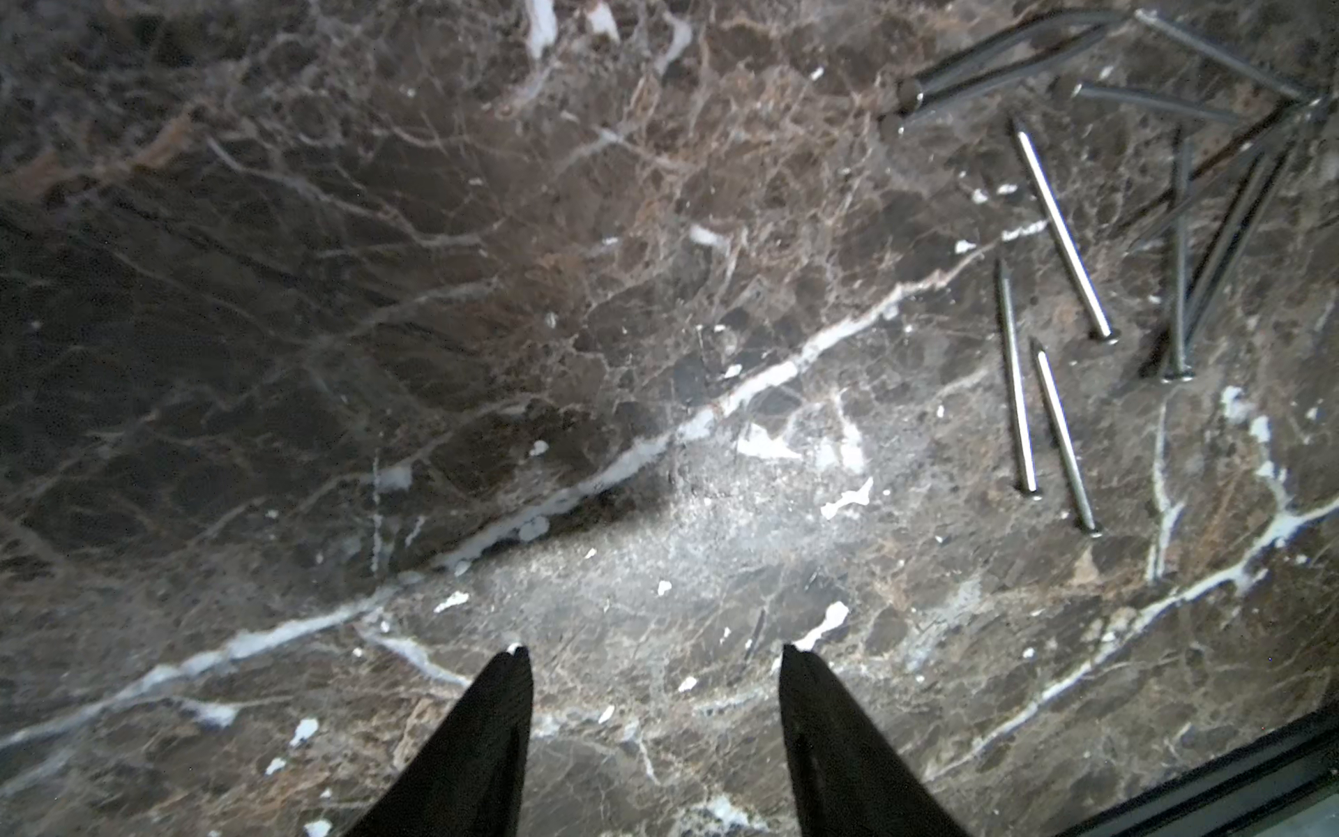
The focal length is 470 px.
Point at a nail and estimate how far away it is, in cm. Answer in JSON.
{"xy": [1104, 333], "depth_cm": 15.0}
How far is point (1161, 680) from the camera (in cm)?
20.2
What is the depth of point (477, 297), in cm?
11.0
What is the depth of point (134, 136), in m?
0.090
